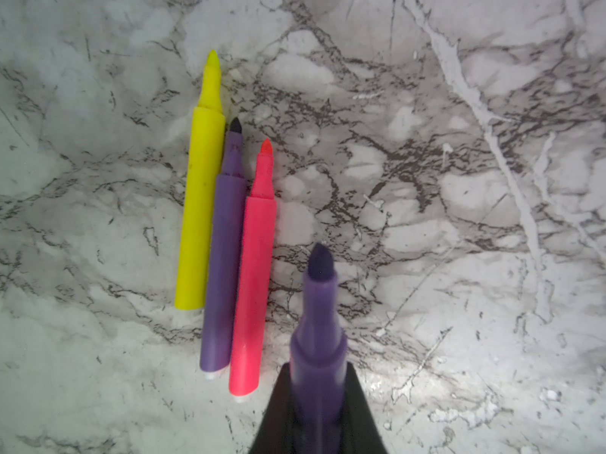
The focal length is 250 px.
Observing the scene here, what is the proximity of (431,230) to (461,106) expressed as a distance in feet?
0.17

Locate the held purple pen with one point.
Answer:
(319, 333)

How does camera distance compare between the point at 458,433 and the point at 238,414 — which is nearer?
the point at 458,433

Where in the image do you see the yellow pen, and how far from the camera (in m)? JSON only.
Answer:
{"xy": [200, 188], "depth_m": 0.126}

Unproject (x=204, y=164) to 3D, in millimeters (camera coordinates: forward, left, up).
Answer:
(125, 47, 28)

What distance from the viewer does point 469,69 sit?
0.11 meters

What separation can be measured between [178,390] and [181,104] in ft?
0.50

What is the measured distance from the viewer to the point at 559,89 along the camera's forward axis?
100 mm

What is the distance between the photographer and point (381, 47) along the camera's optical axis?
0.375 ft

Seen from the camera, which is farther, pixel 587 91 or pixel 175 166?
pixel 175 166

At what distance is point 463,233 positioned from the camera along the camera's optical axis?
11.2 cm

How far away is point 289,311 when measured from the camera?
0.443 ft

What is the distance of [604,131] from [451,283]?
0.272 ft

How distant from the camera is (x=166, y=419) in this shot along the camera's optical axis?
6.19 inches

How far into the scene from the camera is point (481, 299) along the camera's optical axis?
11.3 cm

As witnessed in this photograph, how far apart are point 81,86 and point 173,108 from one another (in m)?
0.06

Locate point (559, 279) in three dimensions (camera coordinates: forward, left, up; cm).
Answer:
(10.5, -11.2, -2.1)

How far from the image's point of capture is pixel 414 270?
0.12 m

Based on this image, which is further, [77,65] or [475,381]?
[77,65]
